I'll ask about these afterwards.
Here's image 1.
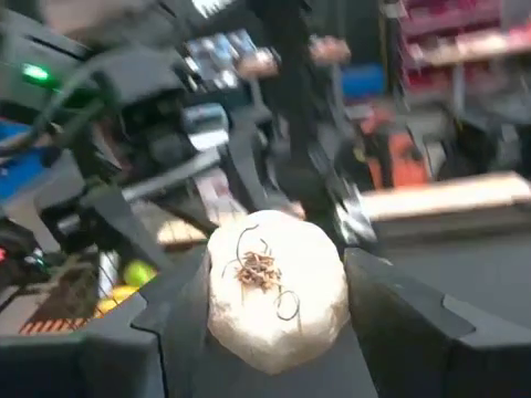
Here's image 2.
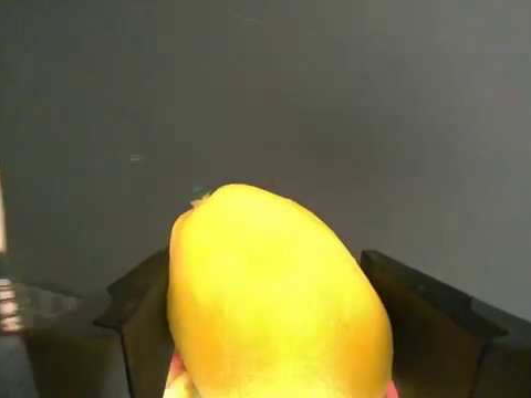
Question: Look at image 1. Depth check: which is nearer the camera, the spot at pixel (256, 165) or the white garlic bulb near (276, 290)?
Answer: white garlic bulb near (276, 290)

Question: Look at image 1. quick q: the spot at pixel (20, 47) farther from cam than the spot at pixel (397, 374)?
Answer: Yep.

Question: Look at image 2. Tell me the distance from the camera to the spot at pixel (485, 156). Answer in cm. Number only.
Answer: 20

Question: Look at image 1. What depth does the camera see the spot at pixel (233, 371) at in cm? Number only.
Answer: 43

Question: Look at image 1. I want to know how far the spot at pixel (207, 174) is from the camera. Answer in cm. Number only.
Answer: 28

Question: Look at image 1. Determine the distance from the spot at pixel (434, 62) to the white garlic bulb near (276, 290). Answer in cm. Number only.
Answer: 338

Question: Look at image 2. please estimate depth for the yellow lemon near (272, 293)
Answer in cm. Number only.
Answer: 7

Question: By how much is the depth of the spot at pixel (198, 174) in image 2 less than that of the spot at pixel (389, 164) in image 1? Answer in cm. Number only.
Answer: 184

